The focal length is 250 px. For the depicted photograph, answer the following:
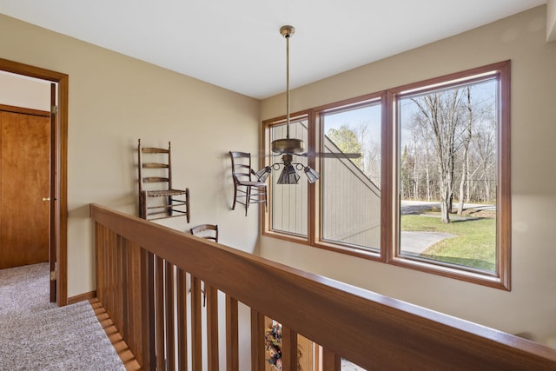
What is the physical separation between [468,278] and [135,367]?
105 inches

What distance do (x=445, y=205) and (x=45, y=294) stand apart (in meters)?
4.04

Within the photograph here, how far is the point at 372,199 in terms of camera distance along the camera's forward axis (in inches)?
120

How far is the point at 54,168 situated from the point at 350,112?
326 cm

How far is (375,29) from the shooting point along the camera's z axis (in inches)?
88.2

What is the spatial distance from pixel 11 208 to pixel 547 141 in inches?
225

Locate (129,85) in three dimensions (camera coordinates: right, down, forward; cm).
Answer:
(-160, -107, 271)

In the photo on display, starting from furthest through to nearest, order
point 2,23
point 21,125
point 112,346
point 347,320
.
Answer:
point 21,125
point 2,23
point 112,346
point 347,320

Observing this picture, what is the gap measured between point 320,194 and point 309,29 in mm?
2006

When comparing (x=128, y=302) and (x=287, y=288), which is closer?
(x=287, y=288)

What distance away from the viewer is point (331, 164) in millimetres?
3506

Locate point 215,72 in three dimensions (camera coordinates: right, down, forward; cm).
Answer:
(-77, -140, 312)

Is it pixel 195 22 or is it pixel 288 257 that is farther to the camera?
pixel 288 257

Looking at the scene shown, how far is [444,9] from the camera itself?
6.48 ft

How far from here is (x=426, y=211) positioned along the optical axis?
2650 mm

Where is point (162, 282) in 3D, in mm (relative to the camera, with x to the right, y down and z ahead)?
(-625, 524, 1361)

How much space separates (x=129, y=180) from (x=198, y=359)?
2.18 meters

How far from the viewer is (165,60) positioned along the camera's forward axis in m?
2.81

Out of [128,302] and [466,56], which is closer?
[128,302]

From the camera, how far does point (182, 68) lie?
301 cm

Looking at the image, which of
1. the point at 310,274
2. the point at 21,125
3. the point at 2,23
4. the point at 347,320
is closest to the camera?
the point at 347,320

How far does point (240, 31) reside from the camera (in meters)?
2.29

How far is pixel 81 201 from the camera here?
240 centimetres
